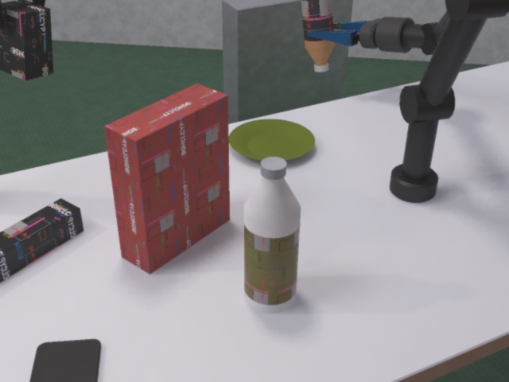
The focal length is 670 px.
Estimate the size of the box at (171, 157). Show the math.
Actual size ~ 21.8 cm
Edge pixels: (164, 99), (184, 250)
Apparent size = sqrt((184 - 164)**2 + (250 - 99)**2) = 152 px
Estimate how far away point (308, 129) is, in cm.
122.7
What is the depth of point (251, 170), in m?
1.139
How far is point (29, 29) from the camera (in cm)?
126.6
